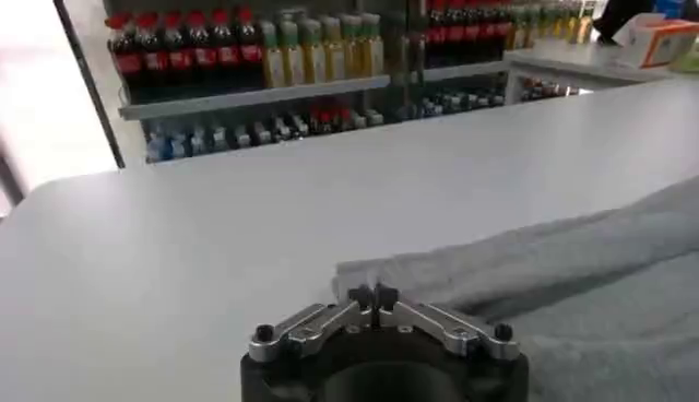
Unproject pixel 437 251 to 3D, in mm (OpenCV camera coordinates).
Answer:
(69, 38, 278)

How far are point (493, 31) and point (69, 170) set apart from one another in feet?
6.273

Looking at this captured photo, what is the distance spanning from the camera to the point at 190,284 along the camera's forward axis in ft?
0.866

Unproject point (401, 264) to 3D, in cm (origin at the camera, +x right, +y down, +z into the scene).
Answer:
(3.9, 4.6, 26.3)

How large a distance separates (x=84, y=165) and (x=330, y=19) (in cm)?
130.8

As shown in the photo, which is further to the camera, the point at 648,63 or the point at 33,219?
the point at 648,63

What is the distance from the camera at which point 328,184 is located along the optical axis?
0.395 meters

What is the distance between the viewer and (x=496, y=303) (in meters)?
0.230

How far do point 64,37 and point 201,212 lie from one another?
5.208 feet

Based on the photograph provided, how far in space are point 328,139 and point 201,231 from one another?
247 millimetres

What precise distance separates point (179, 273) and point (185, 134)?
114.5 cm

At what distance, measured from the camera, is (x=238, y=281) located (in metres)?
0.263

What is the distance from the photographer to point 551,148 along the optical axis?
1.468 feet

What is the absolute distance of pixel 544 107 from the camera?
1.987 feet

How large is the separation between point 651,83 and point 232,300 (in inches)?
35.20

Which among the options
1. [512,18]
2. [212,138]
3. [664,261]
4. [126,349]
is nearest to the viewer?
[126,349]

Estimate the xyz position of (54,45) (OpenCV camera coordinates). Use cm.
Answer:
(-116.5, -62.0, 141.8)

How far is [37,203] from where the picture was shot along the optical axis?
1.274 ft

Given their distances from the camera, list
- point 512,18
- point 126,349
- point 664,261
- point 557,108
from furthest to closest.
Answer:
point 512,18, point 557,108, point 664,261, point 126,349

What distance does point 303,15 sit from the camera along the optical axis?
1418 millimetres

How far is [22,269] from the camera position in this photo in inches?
11.45

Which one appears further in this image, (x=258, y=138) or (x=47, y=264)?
(x=258, y=138)

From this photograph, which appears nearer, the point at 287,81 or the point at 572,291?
the point at 572,291
